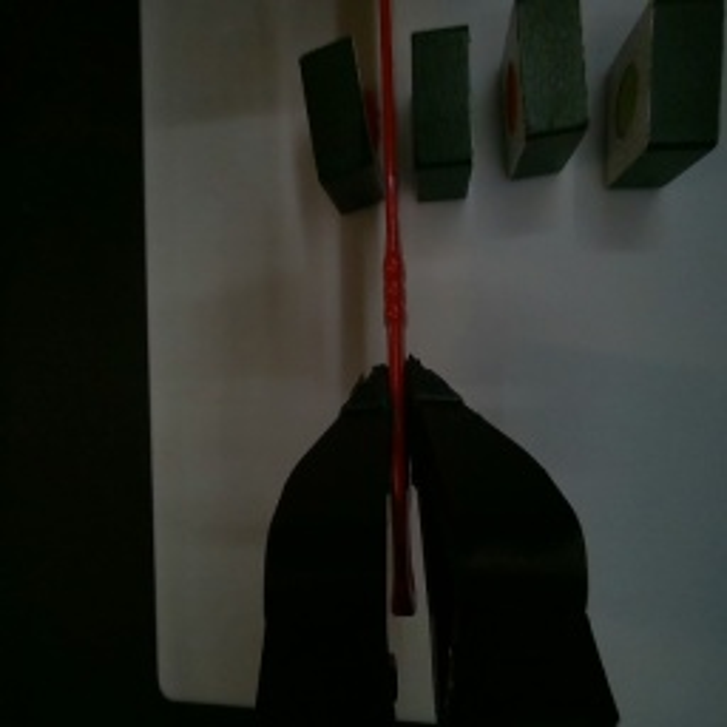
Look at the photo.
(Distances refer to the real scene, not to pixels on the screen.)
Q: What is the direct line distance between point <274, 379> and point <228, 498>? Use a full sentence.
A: The straight-line distance between point <274, 379> and point <228, 498> is 46 mm.
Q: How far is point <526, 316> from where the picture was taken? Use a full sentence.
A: The distance between the lens and point <526, 316> is 182 mm.
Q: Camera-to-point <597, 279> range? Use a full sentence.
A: From the lens, point <597, 279> is about 178 mm away.
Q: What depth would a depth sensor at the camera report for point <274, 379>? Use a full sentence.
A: The distance from the camera to point <274, 379> is 199 mm.
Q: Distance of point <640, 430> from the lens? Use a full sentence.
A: The picture puts point <640, 430> at a depth of 174 mm.
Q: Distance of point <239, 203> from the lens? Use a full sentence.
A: The depth of point <239, 203> is 204 mm.
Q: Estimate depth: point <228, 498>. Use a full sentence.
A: The picture puts point <228, 498> at a depth of 201 mm.
